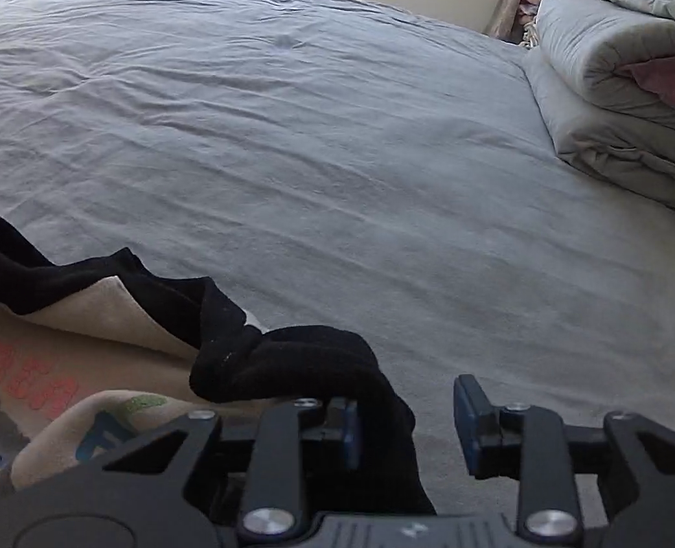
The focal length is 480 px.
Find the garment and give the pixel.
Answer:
[309,355]

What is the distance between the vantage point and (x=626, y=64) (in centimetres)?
50.6

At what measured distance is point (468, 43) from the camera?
42.10 inches

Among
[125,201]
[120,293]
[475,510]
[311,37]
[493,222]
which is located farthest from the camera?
[311,37]

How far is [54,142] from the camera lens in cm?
38.4

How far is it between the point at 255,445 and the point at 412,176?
1.320 ft

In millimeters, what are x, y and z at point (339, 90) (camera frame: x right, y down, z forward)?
(-2, -241, 606)

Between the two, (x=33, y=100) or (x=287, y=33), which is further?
(x=287, y=33)

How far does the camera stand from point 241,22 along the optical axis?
811mm

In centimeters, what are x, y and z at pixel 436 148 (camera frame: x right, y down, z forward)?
(11.0, -14.2, 52.3)

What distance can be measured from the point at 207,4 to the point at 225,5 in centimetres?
4.0

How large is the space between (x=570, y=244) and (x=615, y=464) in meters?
0.40

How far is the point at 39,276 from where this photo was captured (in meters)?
0.22

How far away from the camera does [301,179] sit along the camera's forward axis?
411 mm

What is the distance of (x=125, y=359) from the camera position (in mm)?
232

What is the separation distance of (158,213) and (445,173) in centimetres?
28.6

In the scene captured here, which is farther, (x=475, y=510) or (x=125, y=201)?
(x=125, y=201)

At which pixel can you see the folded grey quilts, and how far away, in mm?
[665,96], 491 mm

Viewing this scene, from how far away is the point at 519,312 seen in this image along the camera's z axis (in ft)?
1.09
